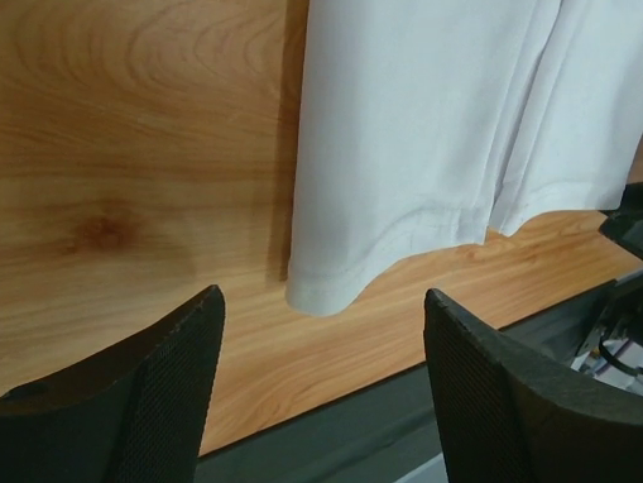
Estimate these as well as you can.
Tell me if the surface at (416, 433) is beyond 200 millimetres from the camera.
1. No 2. Yes
2

Is it the case that the surface at (436, 444) is closer to the camera than the surface at (521, 219)?
1. No 2. Yes
1

Find the real distance, not the image one, between the surface at (416, 433) and the surface at (238, 81).
1. 281 millimetres 2. 189 millimetres
1

